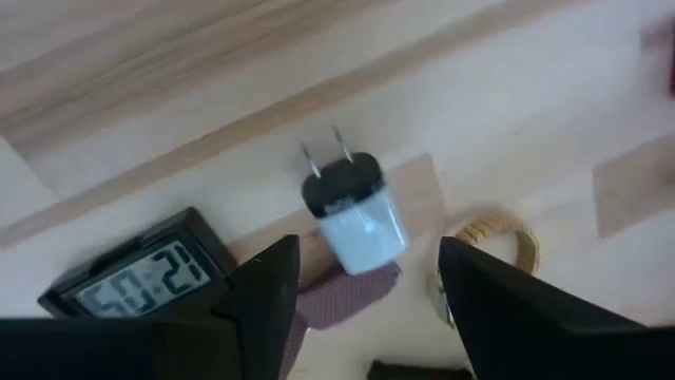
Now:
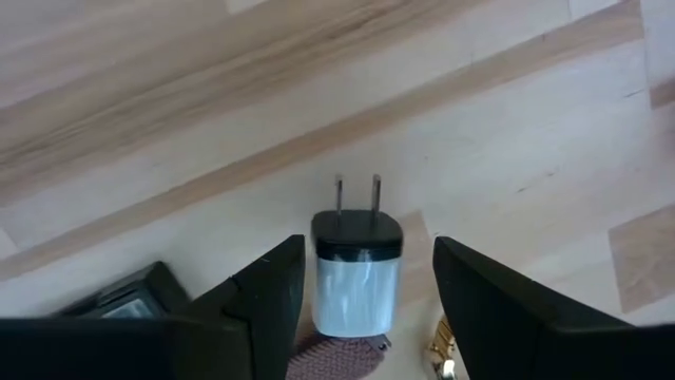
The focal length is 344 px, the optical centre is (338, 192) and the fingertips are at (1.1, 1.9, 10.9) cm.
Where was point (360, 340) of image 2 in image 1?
[372, 270]
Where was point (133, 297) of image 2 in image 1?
[173, 238]
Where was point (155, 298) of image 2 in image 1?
[194, 237]
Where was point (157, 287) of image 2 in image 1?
[193, 229]
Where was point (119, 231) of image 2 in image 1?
[151, 180]
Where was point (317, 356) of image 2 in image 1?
[334, 286]
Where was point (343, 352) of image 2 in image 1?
[357, 280]
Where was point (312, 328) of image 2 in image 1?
[330, 262]
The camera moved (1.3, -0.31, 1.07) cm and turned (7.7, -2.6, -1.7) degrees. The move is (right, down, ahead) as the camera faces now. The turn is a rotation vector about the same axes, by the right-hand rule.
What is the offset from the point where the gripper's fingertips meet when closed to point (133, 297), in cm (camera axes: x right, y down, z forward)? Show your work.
Match in image 1: (173, 238)
Lens distortion: small
Without the rotation = (173, 238) rotated by (-7.7, 2.6, 1.7) degrees = (186, 280)
Parallax in x = 186 − 133 = 53 px
Pixels from centre = 186 − 338 = -152 px
Depth = (focal length × move right − pixels from centre × move ahead) ÷ parallax = (344 × 1.3 − (-152) × 1.07) ÷ 53 = (447.2 − (-162.64)) ÷ 53 = 609.84 ÷ 53 = 11.5 cm
Right of the camera = (x − centre x) × depth ÷ focal length = (133 − 338) × 11.5 ÷ 344 = -6.9 cm
Down from the camera = (y − centre y) × depth ÷ focal length = (297 − 192) × 11.5 ÷ 344 = 3.5 cm
Offset = (right, down, depth) − fingertips = (-6.9, 3.5, 11.5) − (1.1, 1.9, 10.9) = (-8.0, 1.6, 0.6) cm
Between the fingers? no
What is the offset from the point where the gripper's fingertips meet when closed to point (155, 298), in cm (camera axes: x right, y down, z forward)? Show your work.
Match in image 1: (194, 237)
Lens distortion: small
Without the rotation = (194, 237) rotated by (-7.7, 2.6, 1.7) degrees = (207, 280)
Parallax in x = 207 − 155 = 52 px
Pixels from centre = 207 − 338 = -131 px
Depth = (focal length × move right − pixels from centre × move ahead) ÷ parallax = (344 × 1.3 − (-131) × 1.07) ÷ 52 = (447.2 − (-140.17)) ÷ 52 = 587.37 ÷ 52 = 11.3 cm
Right of the camera = (x − centre x) × depth ÷ focal length = (155 − 338) × 11.3 ÷ 344 = -6.0 cm
Down from the camera = (y − centre y) × depth ÷ focal length = (298 − 192) × 11.3 ÷ 344 = 3.5 cm
Offset = (right, down, depth) − fingertips = (-6.0, 3.5, 11.3) − (1.1, 1.9, 10.9) = (-7.1, 1.6, 0.4) cm
Between the fingers? no
